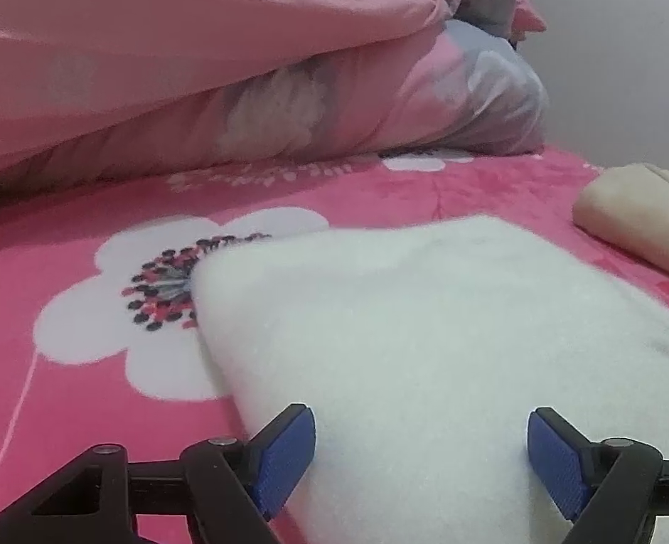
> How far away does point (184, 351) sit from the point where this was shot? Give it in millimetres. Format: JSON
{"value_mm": 294}
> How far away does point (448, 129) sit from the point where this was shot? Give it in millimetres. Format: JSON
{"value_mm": 685}
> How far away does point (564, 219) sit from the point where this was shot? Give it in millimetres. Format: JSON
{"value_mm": 537}
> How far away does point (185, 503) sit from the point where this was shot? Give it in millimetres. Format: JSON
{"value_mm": 89}
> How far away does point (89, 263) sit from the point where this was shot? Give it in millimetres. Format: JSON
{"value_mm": 376}
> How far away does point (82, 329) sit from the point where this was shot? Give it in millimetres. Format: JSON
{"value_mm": 305}
